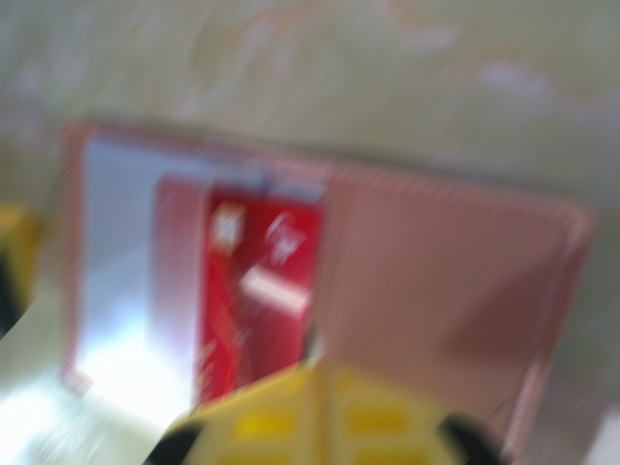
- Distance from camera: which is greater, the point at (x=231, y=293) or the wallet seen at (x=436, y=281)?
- the point at (x=231, y=293)
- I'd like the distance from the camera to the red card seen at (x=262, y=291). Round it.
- 4 in
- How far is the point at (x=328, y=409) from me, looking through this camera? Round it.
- 3 in
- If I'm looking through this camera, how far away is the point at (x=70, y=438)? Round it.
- 7 in
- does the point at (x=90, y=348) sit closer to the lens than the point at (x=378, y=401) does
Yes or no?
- no
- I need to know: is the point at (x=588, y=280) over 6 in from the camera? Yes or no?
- no
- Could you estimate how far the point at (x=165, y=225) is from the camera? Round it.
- 5 in
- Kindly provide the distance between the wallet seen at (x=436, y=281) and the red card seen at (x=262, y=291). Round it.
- 2 in
